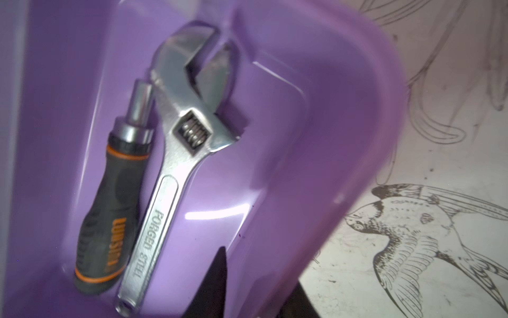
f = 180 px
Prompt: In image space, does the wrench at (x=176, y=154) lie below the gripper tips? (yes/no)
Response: No.

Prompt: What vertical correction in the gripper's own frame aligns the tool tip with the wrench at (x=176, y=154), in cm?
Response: 4.0 centimetres up.

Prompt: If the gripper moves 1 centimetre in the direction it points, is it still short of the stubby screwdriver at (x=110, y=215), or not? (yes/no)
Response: Yes.

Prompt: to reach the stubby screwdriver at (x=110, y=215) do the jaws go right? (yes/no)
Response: No.

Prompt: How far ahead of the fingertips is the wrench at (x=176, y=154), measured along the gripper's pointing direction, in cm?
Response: 3.5 centimetres.

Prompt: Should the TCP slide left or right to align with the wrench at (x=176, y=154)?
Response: Left.

